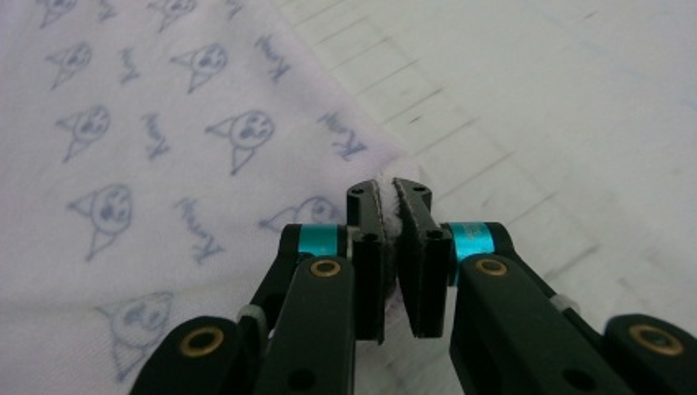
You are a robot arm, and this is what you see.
Operator: I'd like to know the distance between the cloth at x=148, y=148 and the surface at x=221, y=282. Measure in centimeters. Number only.
Robot: 9.0
Operator: ok so the surface at x=477, y=216 and the cloth at x=148, y=148, which one is further away from the camera in this shot
Robot: cloth at x=148, y=148
Operator: If I'm looking through this camera, how far away is the surface at x=119, y=250? Measure in centimeters. Number only.
Robot: 12.5
Operator: How far does the surface at x=436, y=71 lie from the point of view of this shot? Measure in centimeters. Number only.
Robot: 14.5
Operator: For this image, determine the depth of the surface at x=58, y=229. Measure in centimeters. Number only.
Robot: 13.9
Operator: The surface at x=221, y=282 closer than 20 cm to the lens? (Y/N)
Robot: Y
Operator: What's the z-distance of the surface at x=171, y=201 from the camera? Measure in centimeters. Number only.
Robot: 13.7
